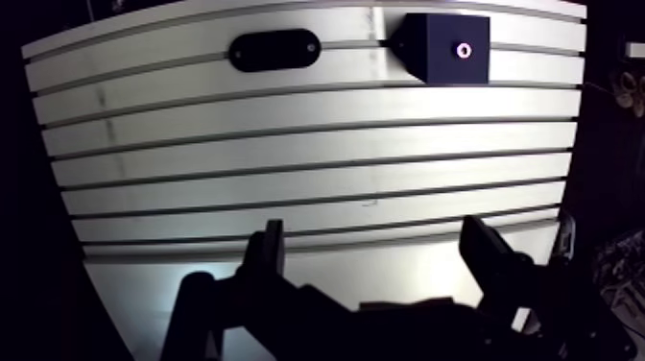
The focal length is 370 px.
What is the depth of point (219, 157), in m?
0.46
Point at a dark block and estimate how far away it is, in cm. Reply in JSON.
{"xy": [447, 49], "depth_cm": 33.9}
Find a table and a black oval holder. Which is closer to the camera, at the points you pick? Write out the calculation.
Table: at (317, 144), depth ≈ 45.6 cm
Black oval holder: at (274, 50), depth ≈ 38.9 cm
Depths: 38.9 < 45.6
Closer: black oval holder
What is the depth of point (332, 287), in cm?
55.3
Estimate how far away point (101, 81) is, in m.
0.41
